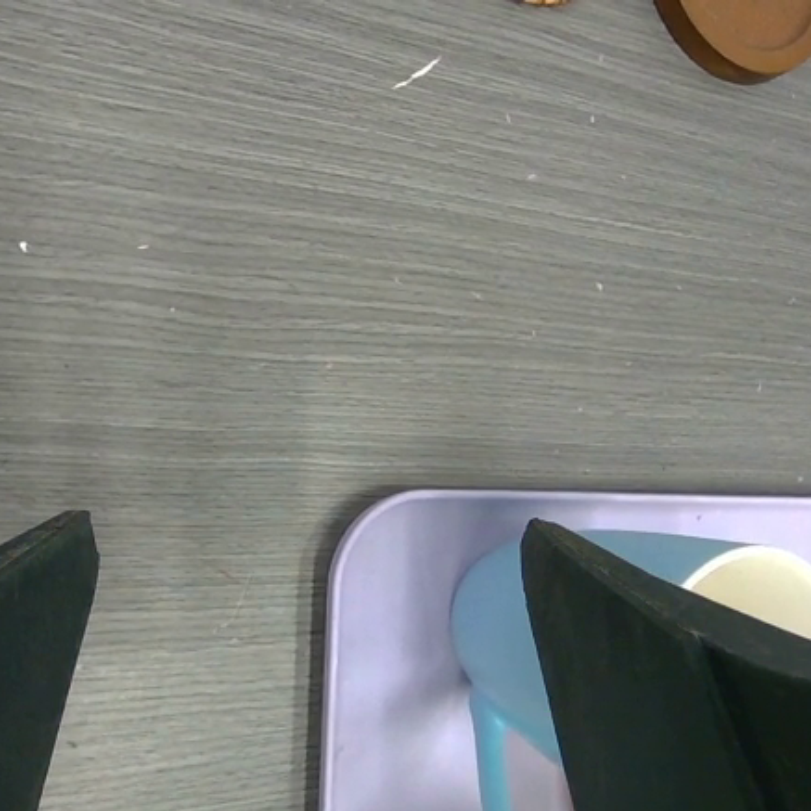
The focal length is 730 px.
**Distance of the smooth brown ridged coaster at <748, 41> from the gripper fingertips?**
Estimated at 13.0 inches.

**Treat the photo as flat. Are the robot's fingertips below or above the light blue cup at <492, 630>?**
In the photo, the robot's fingertips are above the light blue cup at <492, 630>.

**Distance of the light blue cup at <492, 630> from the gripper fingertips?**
Estimated at 4.7 inches.

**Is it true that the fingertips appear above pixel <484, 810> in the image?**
Yes.

